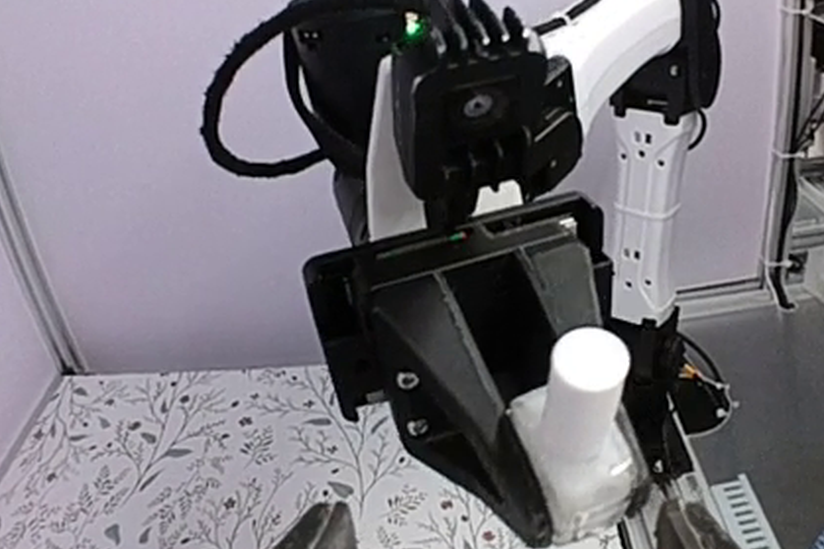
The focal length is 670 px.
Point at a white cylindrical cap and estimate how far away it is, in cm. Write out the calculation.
Pixel: (590, 366)
Edges: (547, 389), (619, 401)
Span in the image = sqrt((619 - 547)^2 + (401 - 389)^2) = 73 px
Physical span: about 1.5 cm
Distance from the camera = focal length * physical span / span in the image = 670 * 1.5 / 73 = 13.8 cm
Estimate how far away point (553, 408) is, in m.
0.135
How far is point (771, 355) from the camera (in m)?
0.749
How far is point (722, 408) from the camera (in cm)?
67.5
